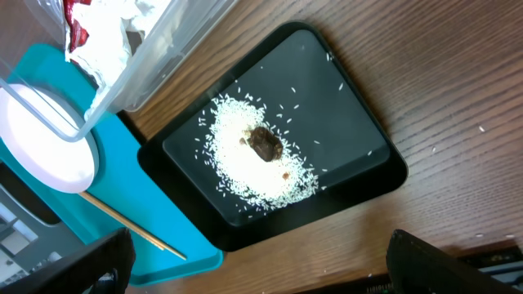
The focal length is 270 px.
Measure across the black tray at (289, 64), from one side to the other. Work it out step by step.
Actual size ≈ 19.8 cm
Edge pixels: (215, 83), (330, 214)
Size in pixels = √((330 - 215)² + (214 - 83)²) = 174 px
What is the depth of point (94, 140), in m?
0.401
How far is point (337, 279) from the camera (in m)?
0.378
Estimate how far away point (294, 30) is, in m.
0.250
